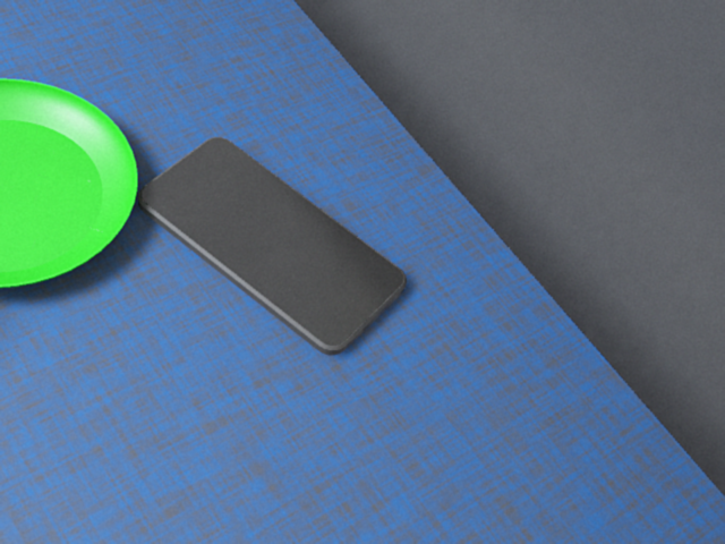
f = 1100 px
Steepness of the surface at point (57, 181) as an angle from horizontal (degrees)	0
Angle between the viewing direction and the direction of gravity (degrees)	37
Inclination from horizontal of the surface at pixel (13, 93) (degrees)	42
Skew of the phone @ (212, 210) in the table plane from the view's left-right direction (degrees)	38
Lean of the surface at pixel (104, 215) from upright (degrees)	64
